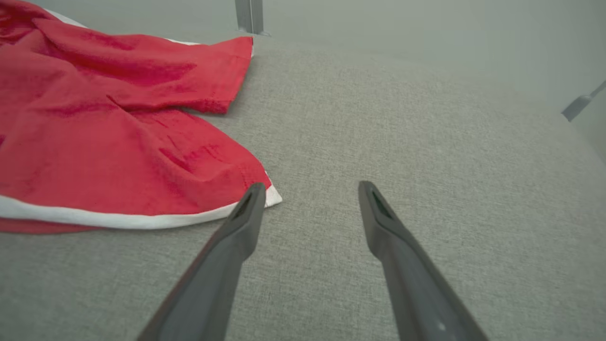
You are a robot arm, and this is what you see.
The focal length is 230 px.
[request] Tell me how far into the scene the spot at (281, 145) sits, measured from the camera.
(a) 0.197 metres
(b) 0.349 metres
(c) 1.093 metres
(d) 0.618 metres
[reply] a
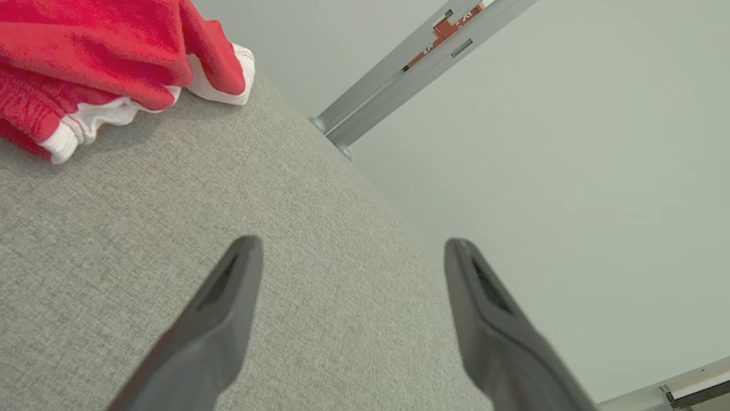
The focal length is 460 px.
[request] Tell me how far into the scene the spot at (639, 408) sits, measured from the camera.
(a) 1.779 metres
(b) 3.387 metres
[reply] b
